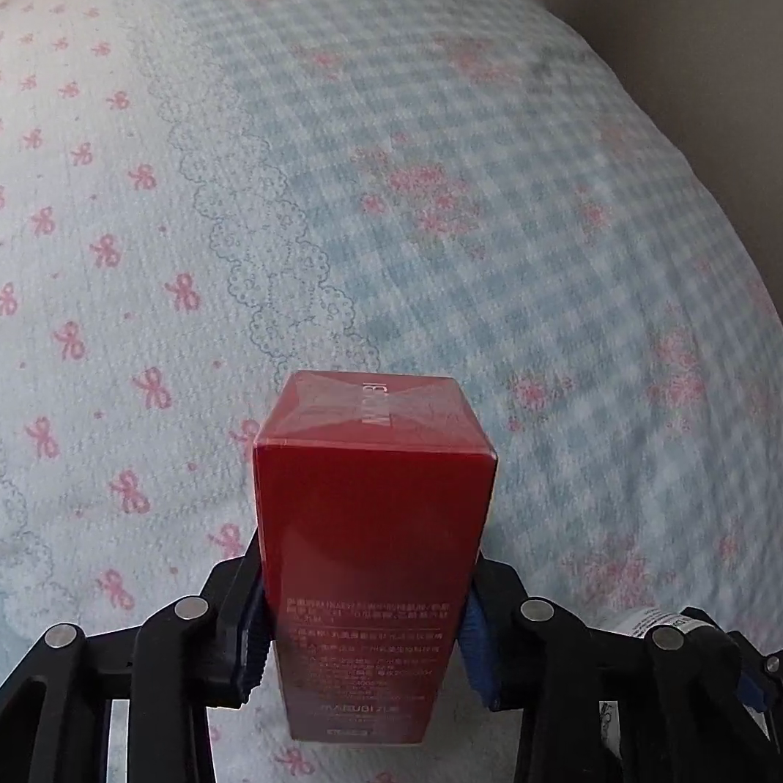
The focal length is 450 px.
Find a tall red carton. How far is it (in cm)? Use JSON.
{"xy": [373, 542], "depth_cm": 7.9}
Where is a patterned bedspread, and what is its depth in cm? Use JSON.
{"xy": [439, 220], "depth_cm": 18.6}
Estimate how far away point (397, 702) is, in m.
0.100
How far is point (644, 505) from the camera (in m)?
0.179
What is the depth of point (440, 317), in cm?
17.7
